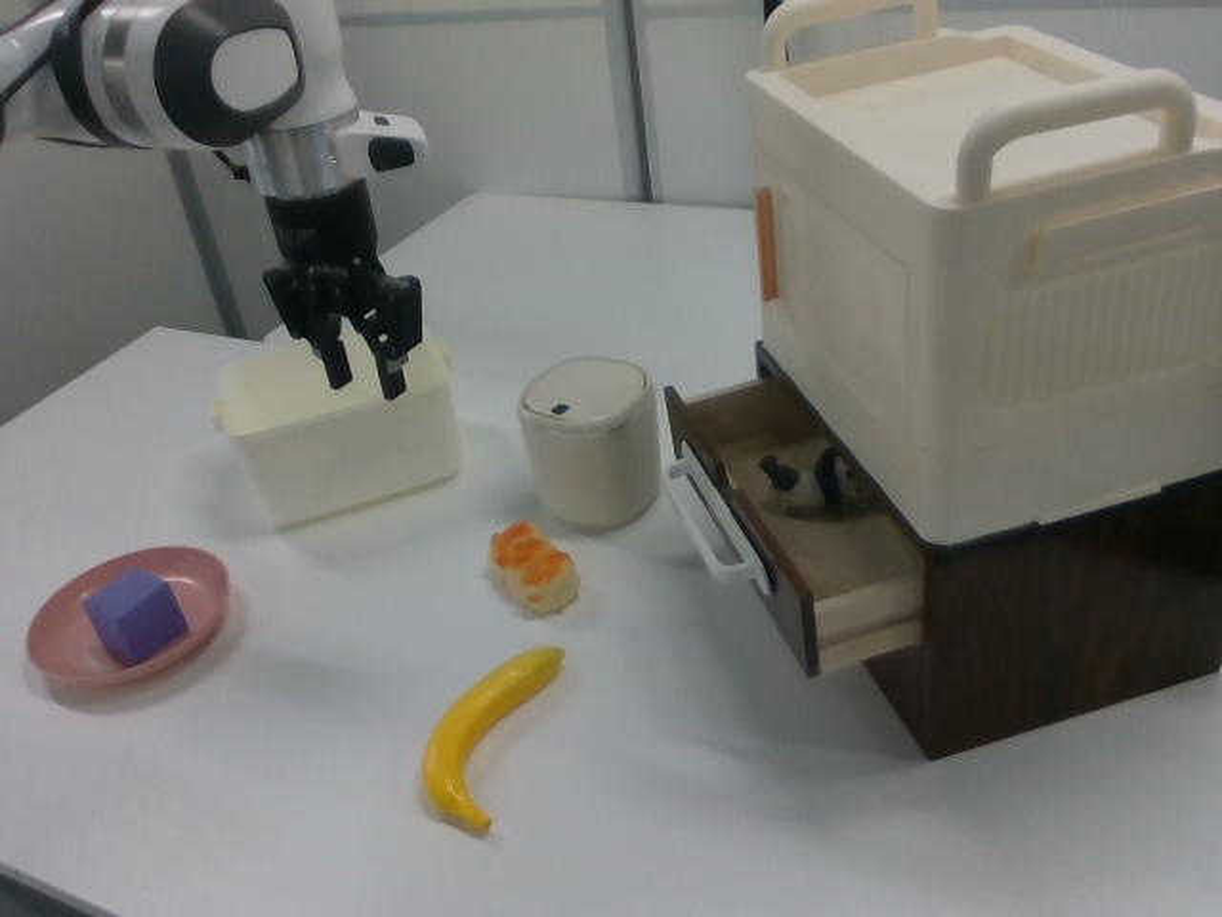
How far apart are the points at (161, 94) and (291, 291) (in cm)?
24.8
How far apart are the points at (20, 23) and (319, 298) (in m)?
0.27
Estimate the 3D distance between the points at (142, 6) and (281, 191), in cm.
15.4
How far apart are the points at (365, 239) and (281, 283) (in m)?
0.10
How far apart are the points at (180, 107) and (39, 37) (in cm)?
11.6
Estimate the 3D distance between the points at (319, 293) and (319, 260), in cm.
4.9
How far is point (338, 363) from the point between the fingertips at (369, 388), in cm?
3.3
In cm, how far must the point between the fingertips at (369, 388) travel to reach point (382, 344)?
6.3
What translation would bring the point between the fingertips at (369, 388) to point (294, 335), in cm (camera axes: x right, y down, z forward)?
-5.8, -4.3, -1.1
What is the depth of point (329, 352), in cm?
94.4
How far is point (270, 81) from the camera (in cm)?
73.7
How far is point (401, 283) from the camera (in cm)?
86.8
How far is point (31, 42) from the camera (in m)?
0.73
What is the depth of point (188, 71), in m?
0.69
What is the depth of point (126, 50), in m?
0.70
